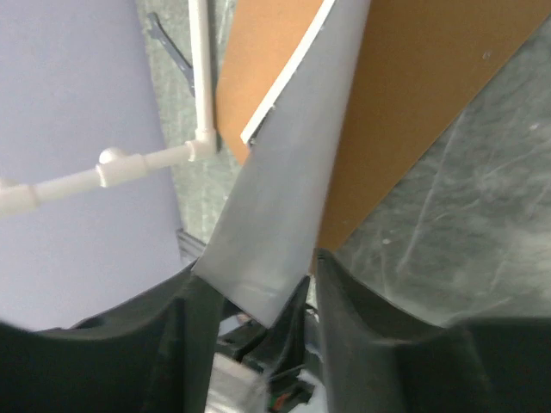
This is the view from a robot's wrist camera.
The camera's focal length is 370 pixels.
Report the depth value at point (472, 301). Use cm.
About 31 centimetres
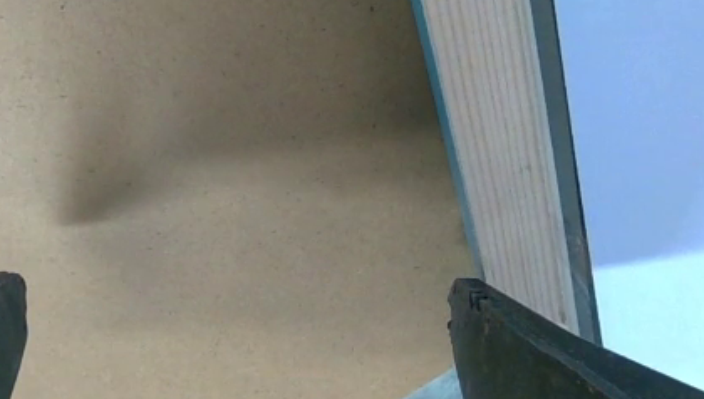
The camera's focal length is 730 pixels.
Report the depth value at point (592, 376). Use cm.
About 10 centimetres
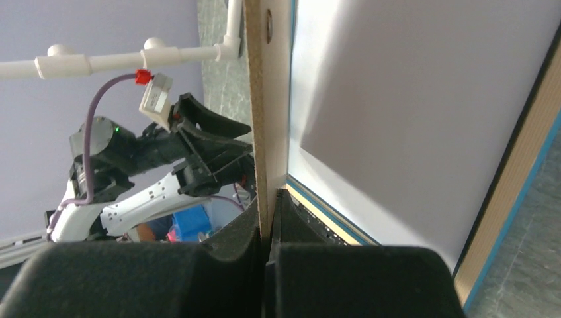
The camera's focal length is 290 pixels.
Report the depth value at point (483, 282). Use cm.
About 27 centimetres
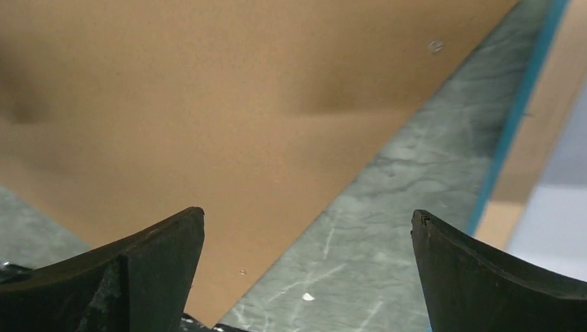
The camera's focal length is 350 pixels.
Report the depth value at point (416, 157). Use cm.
About 17 centimetres
